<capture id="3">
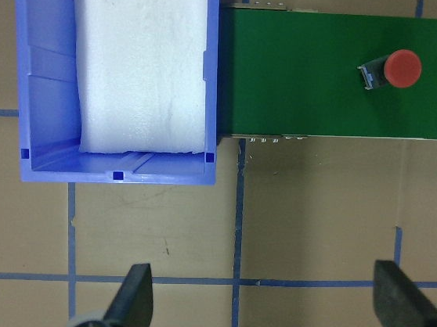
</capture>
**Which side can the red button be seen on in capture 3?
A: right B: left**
A

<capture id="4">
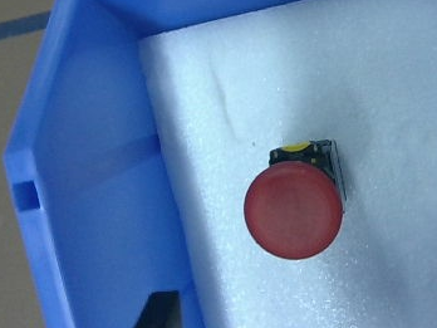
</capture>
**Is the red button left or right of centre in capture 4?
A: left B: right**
B

